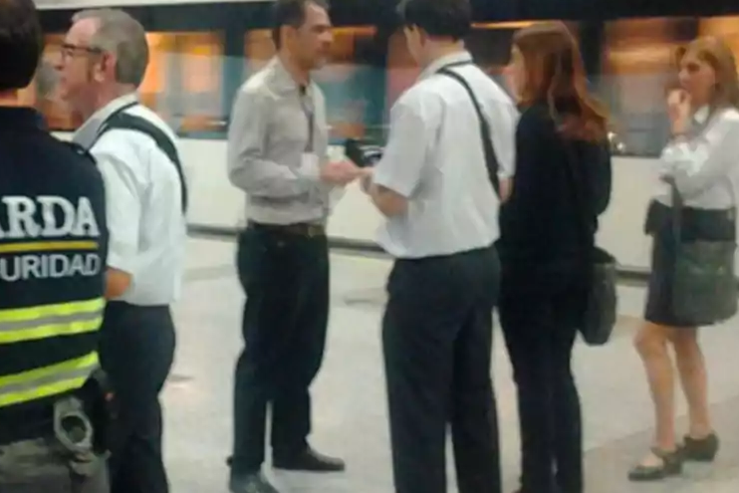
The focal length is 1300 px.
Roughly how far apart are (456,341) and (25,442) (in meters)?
1.70

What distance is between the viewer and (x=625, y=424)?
5.33 m

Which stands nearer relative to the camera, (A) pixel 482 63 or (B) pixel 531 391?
(B) pixel 531 391

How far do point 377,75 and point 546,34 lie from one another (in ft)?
17.0

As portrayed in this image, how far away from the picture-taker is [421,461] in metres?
3.40

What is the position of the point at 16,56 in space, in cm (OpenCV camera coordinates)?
(-53, -29, 196)

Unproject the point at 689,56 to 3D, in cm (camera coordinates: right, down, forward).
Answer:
(112, -67, 460)

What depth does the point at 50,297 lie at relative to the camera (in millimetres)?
1965

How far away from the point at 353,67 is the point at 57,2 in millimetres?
2445

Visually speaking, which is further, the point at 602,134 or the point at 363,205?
the point at 363,205

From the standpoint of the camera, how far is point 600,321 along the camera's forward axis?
13.2 ft

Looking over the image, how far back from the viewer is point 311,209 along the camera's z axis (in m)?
4.29

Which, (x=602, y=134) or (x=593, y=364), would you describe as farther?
(x=593, y=364)

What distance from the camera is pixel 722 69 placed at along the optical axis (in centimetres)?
455

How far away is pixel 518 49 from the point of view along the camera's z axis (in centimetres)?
400

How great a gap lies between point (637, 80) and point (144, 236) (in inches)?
240

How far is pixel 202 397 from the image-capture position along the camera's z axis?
19.0 ft

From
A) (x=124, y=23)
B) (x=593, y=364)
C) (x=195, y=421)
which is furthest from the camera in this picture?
(x=593, y=364)

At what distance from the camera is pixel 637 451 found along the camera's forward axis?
16.1 ft

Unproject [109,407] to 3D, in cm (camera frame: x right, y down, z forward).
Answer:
(-41, 26, 205)

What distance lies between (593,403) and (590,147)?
2057mm

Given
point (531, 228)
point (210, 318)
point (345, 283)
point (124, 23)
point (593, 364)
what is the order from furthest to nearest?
point (345, 283) > point (210, 318) > point (593, 364) > point (531, 228) > point (124, 23)

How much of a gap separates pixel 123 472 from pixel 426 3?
58.8 inches
